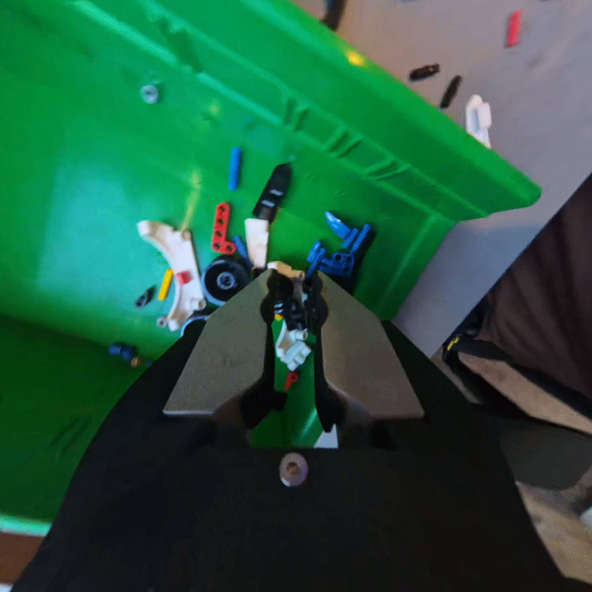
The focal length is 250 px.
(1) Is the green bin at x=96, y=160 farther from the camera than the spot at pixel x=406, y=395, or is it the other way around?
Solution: green bin at x=96, y=160
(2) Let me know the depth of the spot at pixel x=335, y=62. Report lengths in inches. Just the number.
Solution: 2.7
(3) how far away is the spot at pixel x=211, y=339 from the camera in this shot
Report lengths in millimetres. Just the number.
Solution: 86
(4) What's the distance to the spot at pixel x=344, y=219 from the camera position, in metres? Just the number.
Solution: 0.179
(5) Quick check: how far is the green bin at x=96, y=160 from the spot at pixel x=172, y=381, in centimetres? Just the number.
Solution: 16.0
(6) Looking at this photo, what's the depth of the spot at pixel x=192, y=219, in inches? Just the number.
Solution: 6.6
